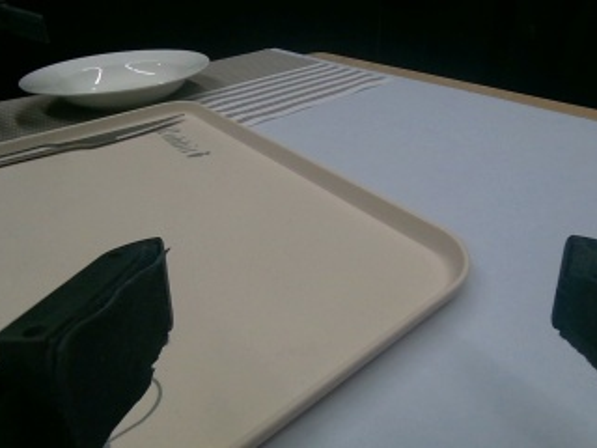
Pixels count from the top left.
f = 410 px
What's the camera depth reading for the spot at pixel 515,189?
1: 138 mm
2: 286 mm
2: 286 mm
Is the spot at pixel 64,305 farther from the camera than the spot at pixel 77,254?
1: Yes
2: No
2: No
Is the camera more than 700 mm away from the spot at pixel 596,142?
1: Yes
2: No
2: No
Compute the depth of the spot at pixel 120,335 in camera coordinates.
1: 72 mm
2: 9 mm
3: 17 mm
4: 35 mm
1: 72 mm
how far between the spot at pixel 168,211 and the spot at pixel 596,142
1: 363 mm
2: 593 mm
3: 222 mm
1: 363 mm
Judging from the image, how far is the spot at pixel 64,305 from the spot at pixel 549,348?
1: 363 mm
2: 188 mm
2: 188 mm
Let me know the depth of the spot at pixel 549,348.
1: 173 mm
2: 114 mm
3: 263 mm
1: 173 mm
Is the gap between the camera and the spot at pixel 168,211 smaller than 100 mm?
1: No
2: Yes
1: No
